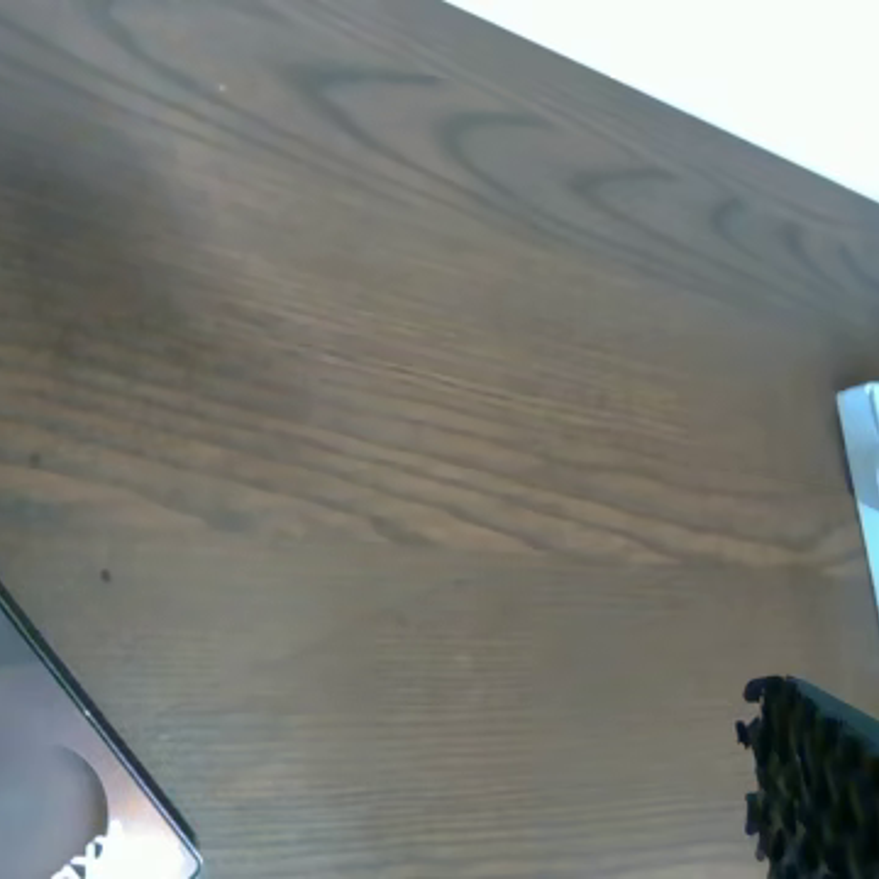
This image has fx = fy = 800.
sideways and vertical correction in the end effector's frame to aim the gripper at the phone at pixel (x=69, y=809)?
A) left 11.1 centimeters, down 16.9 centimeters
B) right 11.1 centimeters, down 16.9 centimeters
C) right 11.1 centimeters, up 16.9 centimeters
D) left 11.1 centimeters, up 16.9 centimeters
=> A)
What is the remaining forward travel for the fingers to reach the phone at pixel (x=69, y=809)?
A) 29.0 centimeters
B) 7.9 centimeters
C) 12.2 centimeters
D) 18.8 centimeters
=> C)
